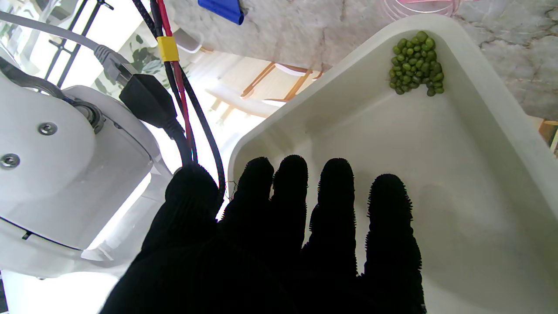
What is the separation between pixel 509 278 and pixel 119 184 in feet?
0.77

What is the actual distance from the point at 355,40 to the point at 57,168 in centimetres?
45.2

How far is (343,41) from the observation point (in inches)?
17.51

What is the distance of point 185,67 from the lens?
3.103ft

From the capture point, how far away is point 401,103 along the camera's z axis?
181 mm

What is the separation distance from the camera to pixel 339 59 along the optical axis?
0.51 meters

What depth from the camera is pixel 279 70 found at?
0.71m

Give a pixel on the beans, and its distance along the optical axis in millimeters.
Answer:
(415, 63), 155 millimeters

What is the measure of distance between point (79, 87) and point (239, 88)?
0.62 m

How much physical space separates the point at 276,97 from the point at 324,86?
47.9cm

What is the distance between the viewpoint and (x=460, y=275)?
141 millimetres

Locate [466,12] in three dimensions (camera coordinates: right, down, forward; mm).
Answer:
(222, -170, 269)

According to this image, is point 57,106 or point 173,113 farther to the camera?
point 173,113

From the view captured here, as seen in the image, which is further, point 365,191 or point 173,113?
point 365,191

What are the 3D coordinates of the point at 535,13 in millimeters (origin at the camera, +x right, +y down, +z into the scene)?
(263, -147, 230)

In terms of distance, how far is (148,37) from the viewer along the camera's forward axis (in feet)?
3.34

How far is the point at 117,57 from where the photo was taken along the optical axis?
158 mm

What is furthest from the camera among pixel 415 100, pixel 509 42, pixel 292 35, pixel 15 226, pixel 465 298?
pixel 292 35
